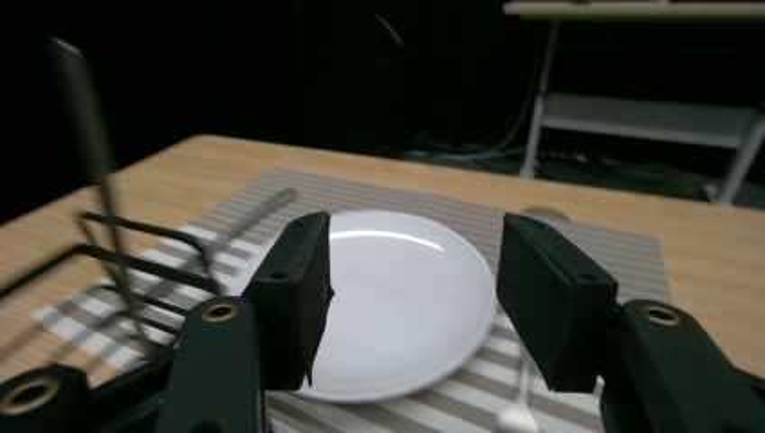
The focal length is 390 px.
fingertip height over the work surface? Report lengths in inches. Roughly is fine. I'd estimate 6 in.
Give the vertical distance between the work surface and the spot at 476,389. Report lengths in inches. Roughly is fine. Its height is 0 in.
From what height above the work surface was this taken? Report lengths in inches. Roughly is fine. The camera is at 9 in.
